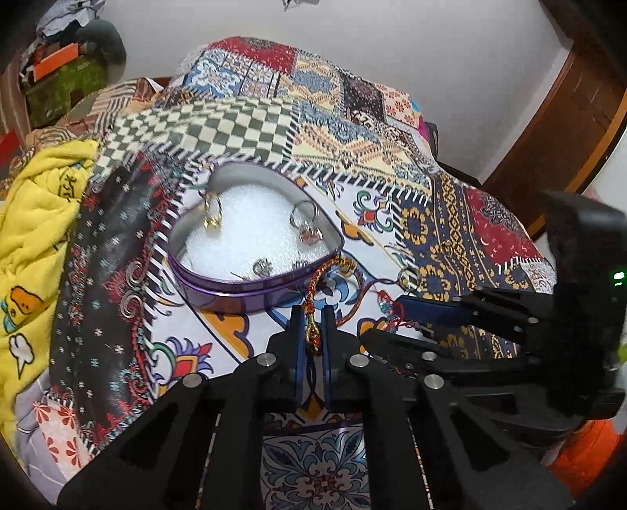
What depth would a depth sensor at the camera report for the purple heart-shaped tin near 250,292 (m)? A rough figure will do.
Roughly 0.11 m.

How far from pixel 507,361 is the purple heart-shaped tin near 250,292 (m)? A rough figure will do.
Around 0.14 m.

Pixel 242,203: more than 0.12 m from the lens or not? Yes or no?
yes

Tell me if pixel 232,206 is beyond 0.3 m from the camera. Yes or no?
no

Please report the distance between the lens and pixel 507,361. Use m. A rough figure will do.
The depth is 0.08 m.

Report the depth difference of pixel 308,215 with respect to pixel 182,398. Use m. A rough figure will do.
Approximately 0.10 m.

